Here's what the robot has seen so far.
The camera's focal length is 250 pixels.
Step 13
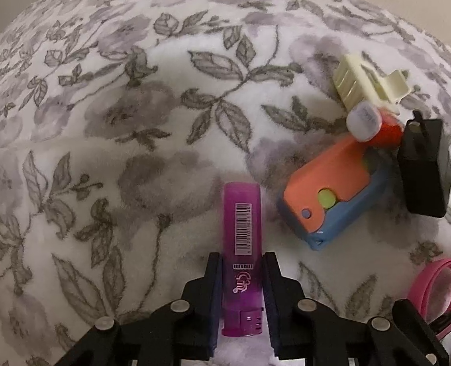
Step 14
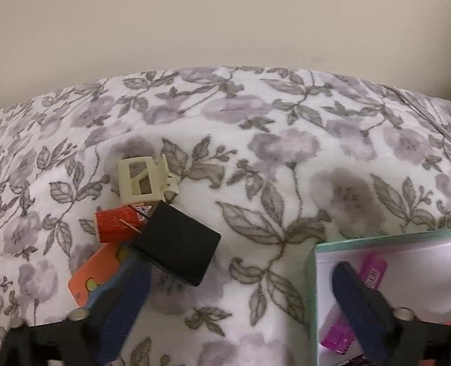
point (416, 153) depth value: 215 mm
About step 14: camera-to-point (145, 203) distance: 187 mm
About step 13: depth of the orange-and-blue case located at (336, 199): 118 mm
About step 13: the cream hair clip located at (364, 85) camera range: 131 mm
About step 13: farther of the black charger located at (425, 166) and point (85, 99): Point (85, 99)
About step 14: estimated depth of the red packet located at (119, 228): 159 mm
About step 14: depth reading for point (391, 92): 279 mm
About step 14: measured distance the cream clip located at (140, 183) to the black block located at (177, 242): 72 mm
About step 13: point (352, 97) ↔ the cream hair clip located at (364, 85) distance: 15 mm
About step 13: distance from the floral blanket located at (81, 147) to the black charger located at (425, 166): 220 mm
